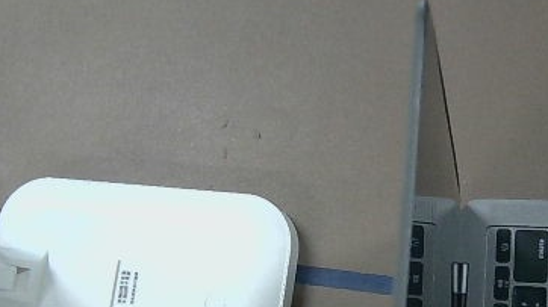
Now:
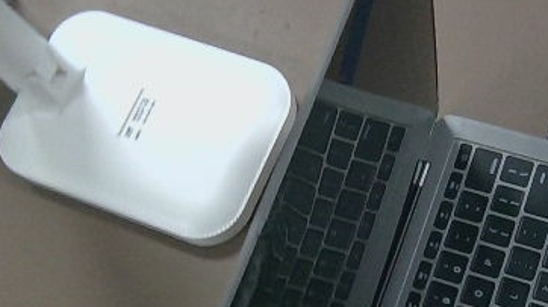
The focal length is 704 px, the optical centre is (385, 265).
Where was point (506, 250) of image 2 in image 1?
out of view
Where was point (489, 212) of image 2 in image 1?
out of view
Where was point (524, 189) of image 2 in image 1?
out of view
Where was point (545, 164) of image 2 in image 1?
out of view
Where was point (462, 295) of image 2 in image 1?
out of view
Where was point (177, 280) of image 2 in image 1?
out of view
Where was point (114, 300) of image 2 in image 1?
out of view
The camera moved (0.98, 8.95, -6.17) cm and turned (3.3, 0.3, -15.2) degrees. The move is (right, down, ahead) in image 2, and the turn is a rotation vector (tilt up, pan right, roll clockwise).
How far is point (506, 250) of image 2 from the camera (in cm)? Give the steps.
Same point in image 1: out of view, so can't triangulate
Estimated depth ≈ 39.8 cm
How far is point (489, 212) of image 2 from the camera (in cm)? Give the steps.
Same point in image 1: out of view, so can't triangulate
Estimated depth ≈ 40.4 cm
